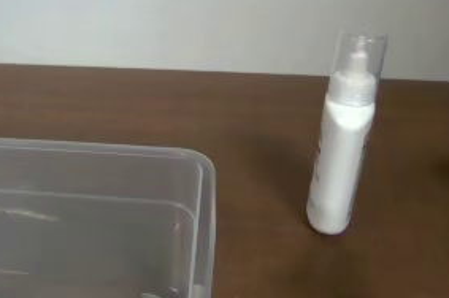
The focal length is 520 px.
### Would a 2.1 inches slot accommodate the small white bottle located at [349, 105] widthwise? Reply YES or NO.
YES

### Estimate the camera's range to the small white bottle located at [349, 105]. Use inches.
about 13 inches

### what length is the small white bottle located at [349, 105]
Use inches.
about 5 inches

